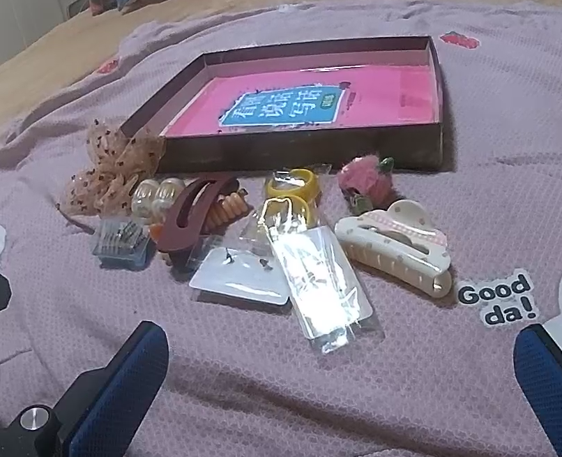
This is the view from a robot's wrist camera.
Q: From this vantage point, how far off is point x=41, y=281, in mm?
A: approximately 316 millimeters
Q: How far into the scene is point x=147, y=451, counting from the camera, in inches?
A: approximately 9 inches
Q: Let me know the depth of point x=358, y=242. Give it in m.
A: approximately 0.26 meters
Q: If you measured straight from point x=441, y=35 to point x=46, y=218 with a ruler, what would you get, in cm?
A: approximately 54 centimeters
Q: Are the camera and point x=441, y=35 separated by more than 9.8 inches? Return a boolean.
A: true
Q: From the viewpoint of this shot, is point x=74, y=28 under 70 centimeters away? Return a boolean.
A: false
